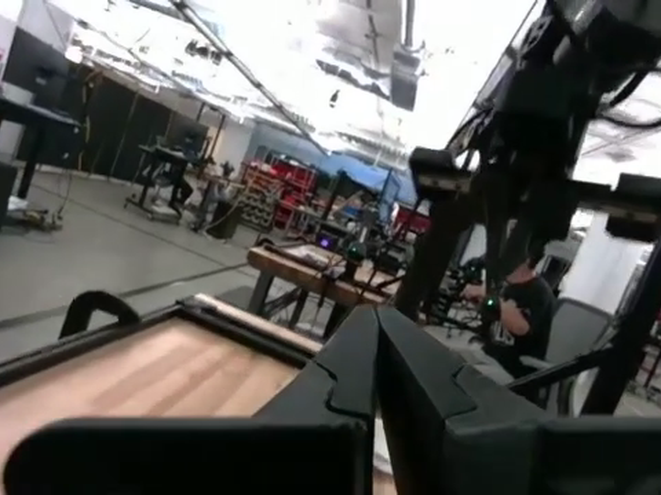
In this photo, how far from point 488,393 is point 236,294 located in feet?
13.36

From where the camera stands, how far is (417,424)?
7.1cm

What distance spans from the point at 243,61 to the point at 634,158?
462.6 cm

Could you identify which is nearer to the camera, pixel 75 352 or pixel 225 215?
pixel 75 352

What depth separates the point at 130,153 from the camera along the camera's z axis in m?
5.72

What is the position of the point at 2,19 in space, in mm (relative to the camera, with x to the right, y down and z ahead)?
(-2895, -2010, 3991)

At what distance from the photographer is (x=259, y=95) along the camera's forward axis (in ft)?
18.60

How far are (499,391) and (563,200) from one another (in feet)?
0.95

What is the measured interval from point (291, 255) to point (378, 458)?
1.56 m

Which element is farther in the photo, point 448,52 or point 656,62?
point 448,52

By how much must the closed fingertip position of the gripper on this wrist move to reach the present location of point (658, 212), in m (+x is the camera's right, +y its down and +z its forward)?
(0.207, -0.044, 0.181)

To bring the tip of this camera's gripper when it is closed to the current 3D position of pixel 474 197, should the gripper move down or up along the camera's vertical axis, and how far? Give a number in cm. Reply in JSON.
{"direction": "up", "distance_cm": 6.2}

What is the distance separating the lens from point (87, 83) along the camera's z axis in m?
4.98

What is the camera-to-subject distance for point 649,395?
454.4 centimetres

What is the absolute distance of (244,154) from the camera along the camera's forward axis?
230.76 inches

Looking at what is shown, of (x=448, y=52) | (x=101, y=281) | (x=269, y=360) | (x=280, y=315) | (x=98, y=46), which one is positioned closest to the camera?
(x=269, y=360)

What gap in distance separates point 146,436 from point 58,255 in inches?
162.86

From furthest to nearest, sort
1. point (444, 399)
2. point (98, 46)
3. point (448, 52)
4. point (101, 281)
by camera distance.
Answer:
point (98, 46) > point (448, 52) > point (101, 281) > point (444, 399)

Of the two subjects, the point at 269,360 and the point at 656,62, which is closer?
the point at 656,62

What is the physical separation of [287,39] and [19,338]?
444.8 cm

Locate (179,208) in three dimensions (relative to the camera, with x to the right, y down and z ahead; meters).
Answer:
(-1.893, -0.492, 5.661)

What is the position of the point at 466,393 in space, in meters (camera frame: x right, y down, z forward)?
(0.020, 0.021, 0.063)

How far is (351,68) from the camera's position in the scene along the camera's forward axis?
5349 millimetres

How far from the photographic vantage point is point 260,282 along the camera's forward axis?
1948 millimetres

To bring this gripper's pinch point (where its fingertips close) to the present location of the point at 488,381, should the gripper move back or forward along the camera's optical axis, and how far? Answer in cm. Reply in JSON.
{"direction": "back", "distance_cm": 4.2}

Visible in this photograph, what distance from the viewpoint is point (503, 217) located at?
0.33m

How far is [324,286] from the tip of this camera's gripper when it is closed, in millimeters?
1783
